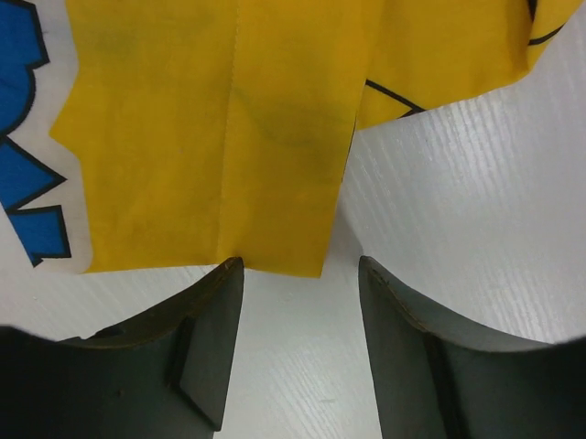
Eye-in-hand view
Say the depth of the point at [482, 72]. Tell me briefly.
Roughly 11.5 centimetres from the viewpoint.
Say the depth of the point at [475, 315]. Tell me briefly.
Roughly 15.6 centimetres from the viewpoint.
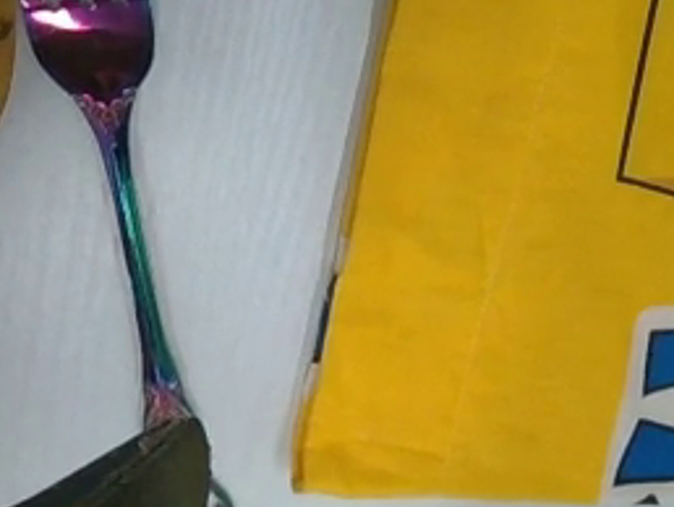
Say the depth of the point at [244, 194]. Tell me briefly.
Roughly 25.5 centimetres from the viewpoint.
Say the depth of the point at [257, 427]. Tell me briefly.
Roughly 28.4 centimetres from the viewpoint.
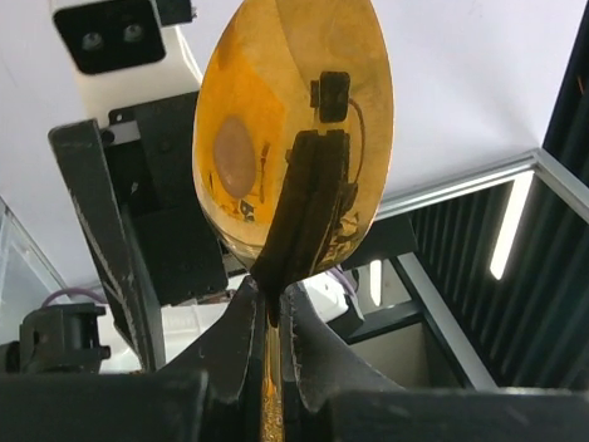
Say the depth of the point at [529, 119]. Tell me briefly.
Roughly 99.4 centimetres from the viewpoint.
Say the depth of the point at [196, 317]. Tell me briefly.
Roughly 52.1 centimetres from the viewpoint.
